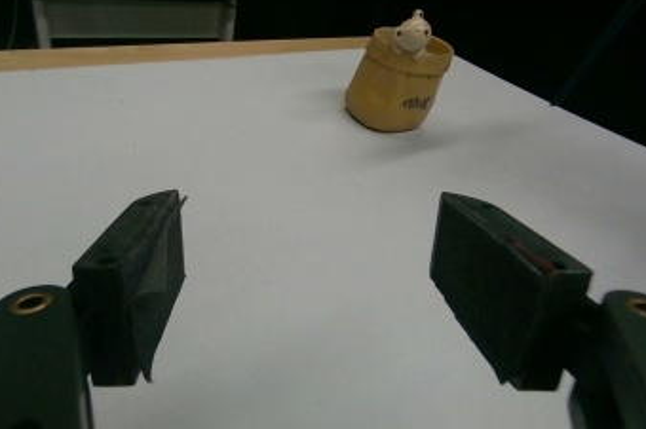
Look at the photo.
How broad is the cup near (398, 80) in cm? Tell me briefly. Edge to edge, the cup near (398, 80) spans 7.5 cm.
